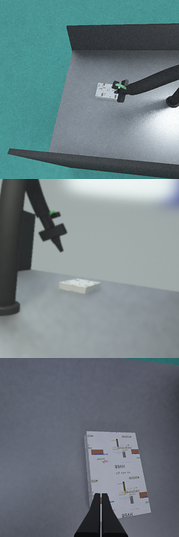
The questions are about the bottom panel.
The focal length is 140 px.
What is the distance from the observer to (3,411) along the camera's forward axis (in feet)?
1.044

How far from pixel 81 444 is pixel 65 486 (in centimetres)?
10.3

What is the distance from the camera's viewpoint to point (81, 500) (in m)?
0.298

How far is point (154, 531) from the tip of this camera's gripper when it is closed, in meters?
0.257

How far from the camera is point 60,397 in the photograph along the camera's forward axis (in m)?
0.367

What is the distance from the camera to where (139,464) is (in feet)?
1.083

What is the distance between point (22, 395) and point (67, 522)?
30.3 cm

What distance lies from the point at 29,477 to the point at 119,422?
263mm

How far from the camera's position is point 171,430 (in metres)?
0.431

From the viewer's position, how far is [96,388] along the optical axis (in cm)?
40.7

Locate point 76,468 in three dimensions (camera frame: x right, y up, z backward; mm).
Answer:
(-29, -47, -318)

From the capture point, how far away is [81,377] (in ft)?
1.332

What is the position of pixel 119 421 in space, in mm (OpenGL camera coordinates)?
(84, 73, -390)

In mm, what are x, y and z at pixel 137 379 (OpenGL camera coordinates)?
(163, 230, -466)

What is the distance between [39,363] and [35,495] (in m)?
0.337

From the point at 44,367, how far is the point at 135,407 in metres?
0.281

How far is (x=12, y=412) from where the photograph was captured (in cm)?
32.3

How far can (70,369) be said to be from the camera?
40.5 cm

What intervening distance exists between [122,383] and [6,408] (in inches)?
13.15
